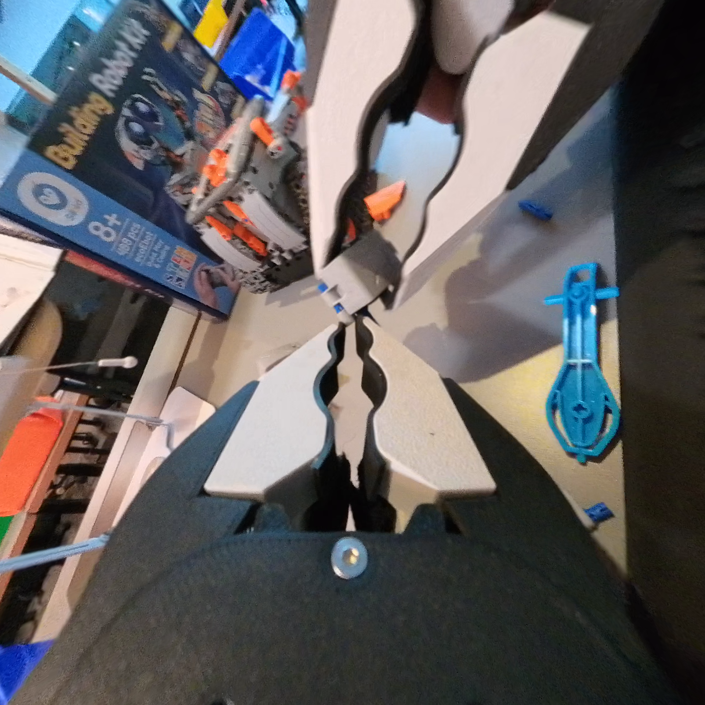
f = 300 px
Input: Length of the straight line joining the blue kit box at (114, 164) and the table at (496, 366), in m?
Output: The distance is about 0.412m.
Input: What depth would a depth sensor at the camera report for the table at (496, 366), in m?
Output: The table at (496, 366) sits about 0.168m away.
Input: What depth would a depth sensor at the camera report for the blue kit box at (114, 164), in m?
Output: It's about 0.309m away.
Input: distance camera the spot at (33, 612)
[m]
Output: The depth is 1.256m.
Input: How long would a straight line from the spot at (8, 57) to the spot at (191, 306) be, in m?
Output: Around 7.668m, point to point.
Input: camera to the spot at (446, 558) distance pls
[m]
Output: The spot at (446, 558) sits about 0.049m away.
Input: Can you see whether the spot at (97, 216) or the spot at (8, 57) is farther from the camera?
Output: The spot at (8, 57) is the more distant one.
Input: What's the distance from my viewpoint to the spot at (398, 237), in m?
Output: 0.252m or so.
